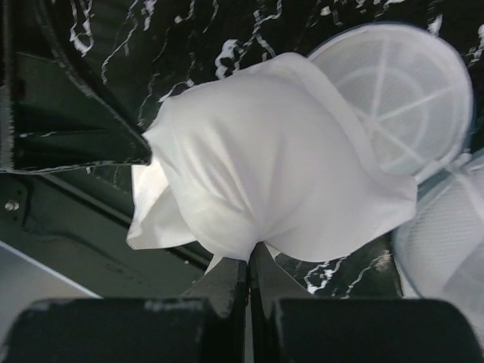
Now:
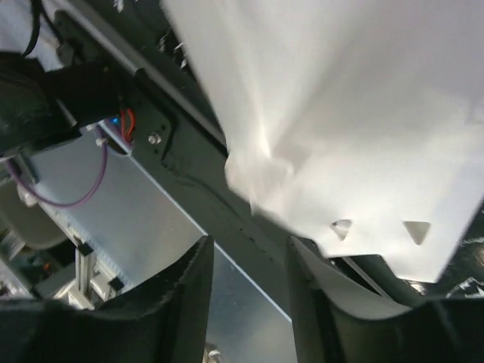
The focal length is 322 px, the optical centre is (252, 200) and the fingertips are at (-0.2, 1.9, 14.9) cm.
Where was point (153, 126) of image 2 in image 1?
[9, 194]
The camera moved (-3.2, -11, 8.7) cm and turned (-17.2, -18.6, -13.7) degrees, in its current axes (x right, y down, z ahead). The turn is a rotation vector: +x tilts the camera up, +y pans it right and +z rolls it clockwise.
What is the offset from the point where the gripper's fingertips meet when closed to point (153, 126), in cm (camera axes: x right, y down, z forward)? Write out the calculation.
In image 1: (9, 194)
Lens distortion: small
With the camera's turn undone = (9, 194) rotated by (17.2, 18.6, 13.7) degrees = (152, 61)
Parallax in y = 61 - 126 = -65 px
Pixels from centre = 61 - 200 = -139 px
Depth = (focal length · move down - pixels from centre · move ahead) / parallax = (322 · (-11) - (-139) · 8.7) / (-65) = (-3542 - (-1209.3)) / (-65) = -2332.7 / (-65) = 35.9 cm
Right of the camera = (x - centre x) · depth / focal length = (153 - 252) · 35.9 / 322 = -11.0 cm
Down from the camera = (y - centre y) · depth / focal length = (126 - 200) · 35.9 / 322 = -8.3 cm
Offset = (right, down, depth) - fingertips = (-11.0, -8.3, 35.9) - (-0.2, 1.9, 14.9) = (-10.8, -10.2, 21.0) cm
Between the fingers? no
